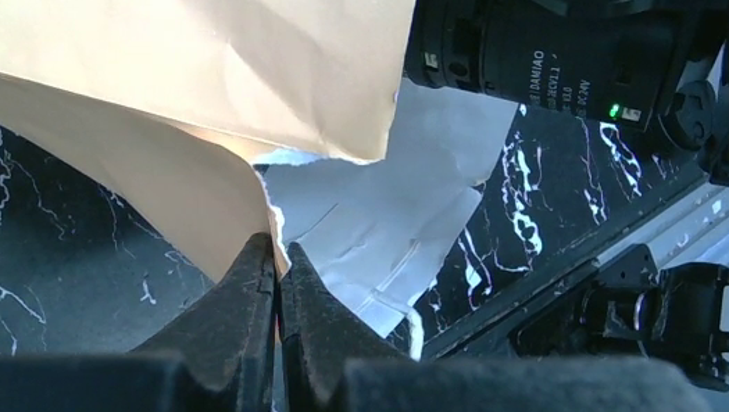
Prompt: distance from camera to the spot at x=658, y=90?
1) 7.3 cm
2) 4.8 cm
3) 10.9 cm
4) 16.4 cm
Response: 4)

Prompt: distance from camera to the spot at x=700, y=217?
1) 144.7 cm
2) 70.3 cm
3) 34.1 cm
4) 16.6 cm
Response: 2)

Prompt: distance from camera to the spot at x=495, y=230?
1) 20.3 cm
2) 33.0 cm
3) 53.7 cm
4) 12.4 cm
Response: 3)

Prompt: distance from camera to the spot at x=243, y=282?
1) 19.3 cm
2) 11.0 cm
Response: 2)

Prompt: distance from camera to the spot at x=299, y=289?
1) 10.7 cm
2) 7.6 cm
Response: 1)

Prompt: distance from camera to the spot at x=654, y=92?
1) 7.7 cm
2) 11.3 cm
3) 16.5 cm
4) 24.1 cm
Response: 3)

